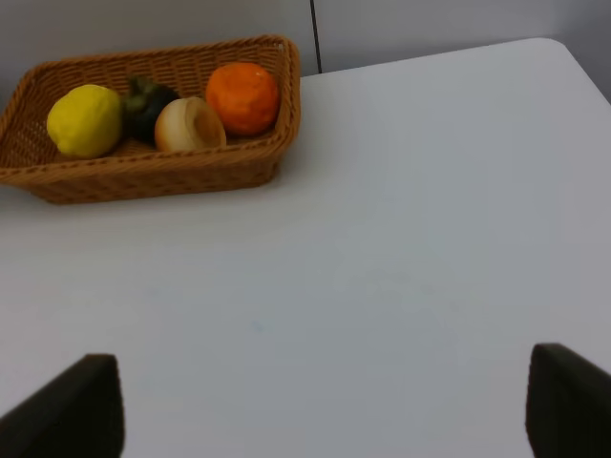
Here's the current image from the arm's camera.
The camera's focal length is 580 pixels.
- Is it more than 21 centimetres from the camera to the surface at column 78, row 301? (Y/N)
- Y.
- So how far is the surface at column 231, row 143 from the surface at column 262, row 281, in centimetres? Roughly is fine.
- 18 centimetres.
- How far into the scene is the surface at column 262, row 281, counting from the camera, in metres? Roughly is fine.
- 0.48 metres.
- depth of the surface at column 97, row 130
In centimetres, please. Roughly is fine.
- 56 centimetres.
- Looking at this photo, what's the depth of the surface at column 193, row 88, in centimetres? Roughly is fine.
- 65 centimetres.
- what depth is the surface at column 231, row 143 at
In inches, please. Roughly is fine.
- 24 inches.
